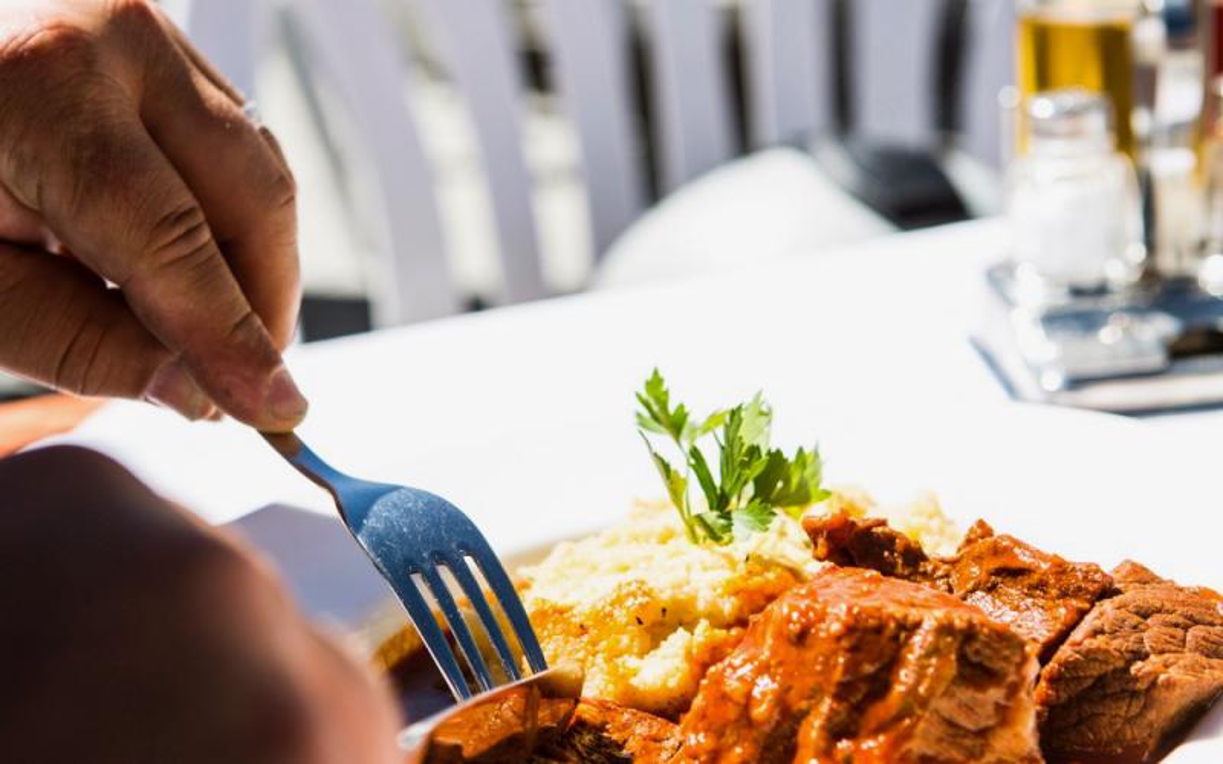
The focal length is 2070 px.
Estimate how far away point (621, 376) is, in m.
0.720
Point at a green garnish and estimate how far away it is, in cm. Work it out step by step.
Pixel: (736, 462)
Edges: (638, 411), (801, 512)
Span in pixels = √((801 - 638)² + (512 - 411)²) = 192 px
Physical span ≈ 5.2 cm
Distance from the camera = focal length · physical span / span in pixels = 2070 · 5.2 / 192 = 56.1 cm
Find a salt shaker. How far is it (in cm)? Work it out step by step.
Pixel: (1072, 202)
Edges: (1067, 89), (1077, 292)
Span in pixels = √((1077 - 1067)² + (292 - 89)²) = 203 px
Physical span ≈ 6.9 cm
Distance from the camera = focal length · physical span / span in pixels = 2070 · 6.9 / 203 = 70.4 cm
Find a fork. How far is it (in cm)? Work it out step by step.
Pixel: (421, 561)
Edges: (289, 433), (534, 671)
Span in pixels = √((534 - 289)² + (671 - 433)²) = 342 px
Physical span ≈ 8.9 cm
Distance from the camera = focal length · physical span / span in pixels = 2070 · 8.9 / 342 = 53.9 cm
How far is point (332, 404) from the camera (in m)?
0.721
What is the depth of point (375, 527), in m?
0.541
